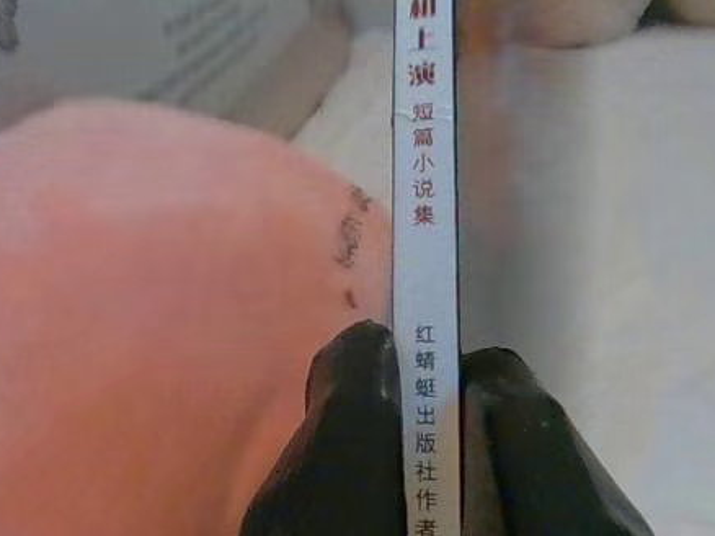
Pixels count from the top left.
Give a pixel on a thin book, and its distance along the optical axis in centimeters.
(426, 154), 9.7 centimetres

